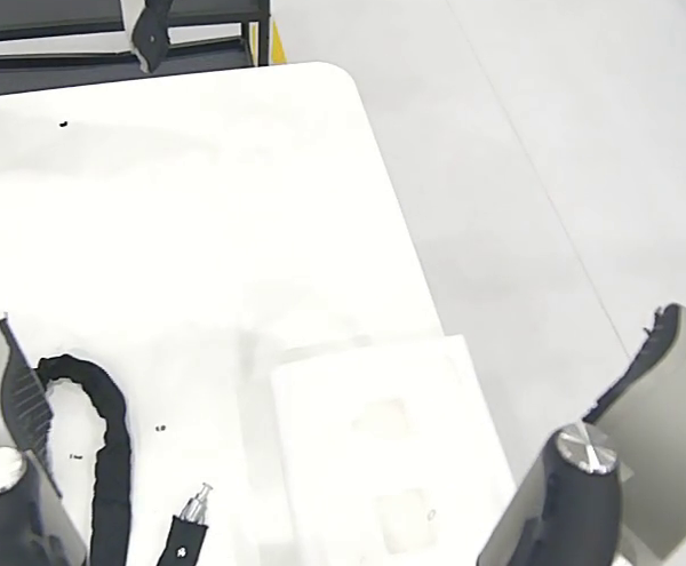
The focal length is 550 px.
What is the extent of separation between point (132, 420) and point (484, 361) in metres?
0.87

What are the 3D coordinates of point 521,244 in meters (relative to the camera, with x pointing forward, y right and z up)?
(1.376, 0.436, 0.095)

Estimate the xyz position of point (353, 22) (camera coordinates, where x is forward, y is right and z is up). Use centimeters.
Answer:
(166.4, 2.6, 79.2)

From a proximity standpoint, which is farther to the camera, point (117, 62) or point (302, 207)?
point (117, 62)

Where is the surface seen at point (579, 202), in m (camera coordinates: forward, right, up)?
(1.462, 0.614, 0.210)

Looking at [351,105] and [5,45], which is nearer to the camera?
[351,105]

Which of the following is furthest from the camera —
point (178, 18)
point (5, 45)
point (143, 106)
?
point (5, 45)

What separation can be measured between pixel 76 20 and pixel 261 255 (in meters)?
0.77

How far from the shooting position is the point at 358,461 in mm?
497

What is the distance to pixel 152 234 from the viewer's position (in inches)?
23.93

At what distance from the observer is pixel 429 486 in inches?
19.57

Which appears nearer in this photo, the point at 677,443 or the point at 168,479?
the point at 677,443

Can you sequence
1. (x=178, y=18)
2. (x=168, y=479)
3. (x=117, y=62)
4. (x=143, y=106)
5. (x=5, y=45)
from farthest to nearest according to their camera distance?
(x=5, y=45), (x=117, y=62), (x=178, y=18), (x=143, y=106), (x=168, y=479)

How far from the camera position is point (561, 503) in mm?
77

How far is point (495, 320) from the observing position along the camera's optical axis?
1.27 metres

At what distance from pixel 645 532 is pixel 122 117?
2.372ft

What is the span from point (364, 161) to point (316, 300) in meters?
0.20

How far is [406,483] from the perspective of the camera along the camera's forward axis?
19.53 inches

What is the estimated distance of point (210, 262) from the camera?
0.60 metres

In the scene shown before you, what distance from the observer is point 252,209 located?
2.095 ft

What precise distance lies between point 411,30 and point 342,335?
54.81 inches

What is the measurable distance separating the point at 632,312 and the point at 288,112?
1.03 meters

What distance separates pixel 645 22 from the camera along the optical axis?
6.103ft
